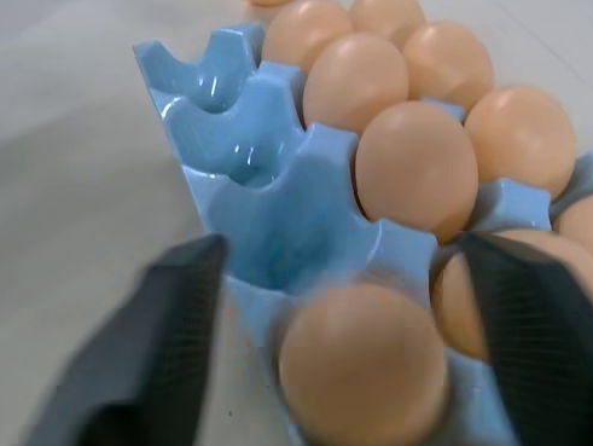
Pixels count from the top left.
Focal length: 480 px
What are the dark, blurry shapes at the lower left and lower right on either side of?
A brown egg
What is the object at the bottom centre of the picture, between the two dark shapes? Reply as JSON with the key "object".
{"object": "egg"}
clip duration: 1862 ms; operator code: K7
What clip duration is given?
1862 ms
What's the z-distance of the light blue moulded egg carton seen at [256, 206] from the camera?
0.156 m.
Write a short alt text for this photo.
Gripper above brown eggs in a blue tray
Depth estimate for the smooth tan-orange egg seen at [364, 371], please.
0.099 m.
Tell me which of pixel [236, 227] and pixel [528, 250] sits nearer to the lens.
Pixel [528, 250].
